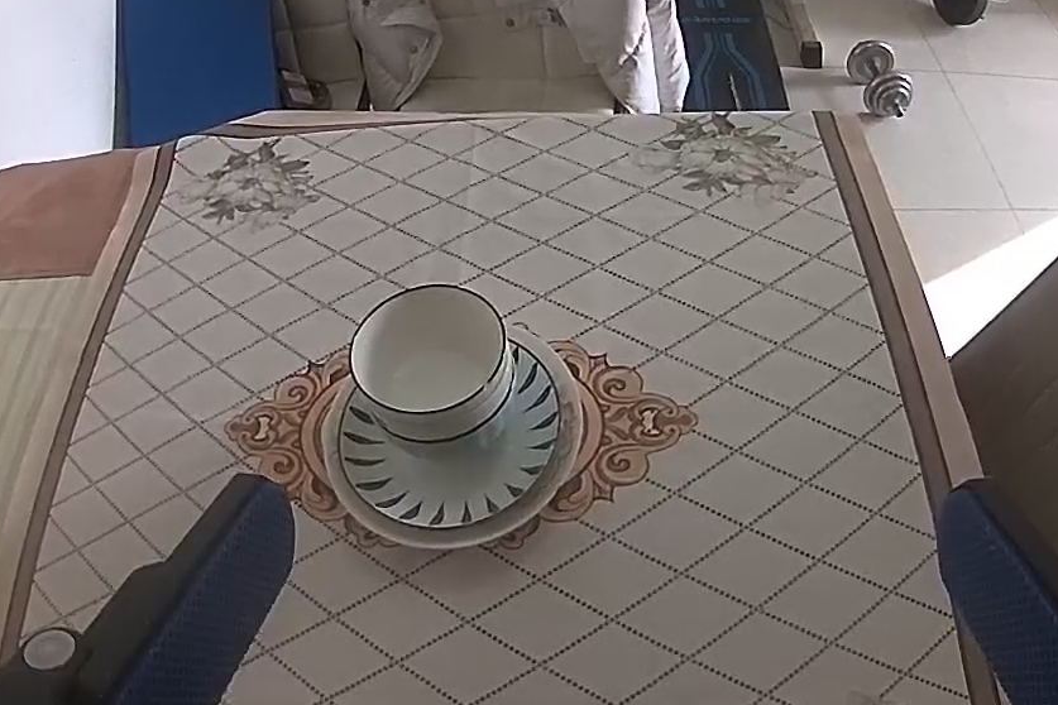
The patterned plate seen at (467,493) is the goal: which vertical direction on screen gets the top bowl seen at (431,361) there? Down
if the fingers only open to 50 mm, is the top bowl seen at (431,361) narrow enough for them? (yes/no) No
